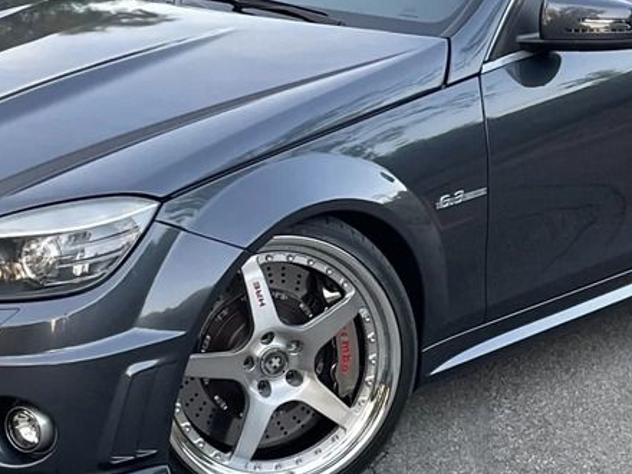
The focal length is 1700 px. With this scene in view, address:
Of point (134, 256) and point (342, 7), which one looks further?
point (342, 7)

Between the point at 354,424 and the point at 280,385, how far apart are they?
25 cm

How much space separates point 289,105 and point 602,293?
1.28 metres

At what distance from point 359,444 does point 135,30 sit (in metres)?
1.30

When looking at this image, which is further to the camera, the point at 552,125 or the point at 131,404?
the point at 552,125

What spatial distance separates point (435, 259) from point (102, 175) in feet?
3.05

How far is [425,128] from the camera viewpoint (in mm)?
4243

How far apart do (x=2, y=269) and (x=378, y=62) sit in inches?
45.5

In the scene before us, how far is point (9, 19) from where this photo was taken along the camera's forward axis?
4.89m

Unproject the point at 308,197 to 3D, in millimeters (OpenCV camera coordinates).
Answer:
(-18, -92, 3938)

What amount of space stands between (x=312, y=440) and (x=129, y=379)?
2.19 ft

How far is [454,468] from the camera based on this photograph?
4.42 meters

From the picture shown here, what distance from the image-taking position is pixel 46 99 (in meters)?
4.14

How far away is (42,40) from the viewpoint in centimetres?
461

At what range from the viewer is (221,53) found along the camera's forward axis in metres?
4.40

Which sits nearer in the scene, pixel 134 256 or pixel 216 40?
pixel 134 256

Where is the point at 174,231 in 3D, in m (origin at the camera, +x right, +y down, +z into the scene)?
(-0.31, -0.01, 3.77)

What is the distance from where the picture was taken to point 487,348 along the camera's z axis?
4.57 metres

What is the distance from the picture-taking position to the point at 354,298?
4128 millimetres

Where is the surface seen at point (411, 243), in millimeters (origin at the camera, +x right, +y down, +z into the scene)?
(234, 15, 4183)

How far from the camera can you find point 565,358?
16.9 feet
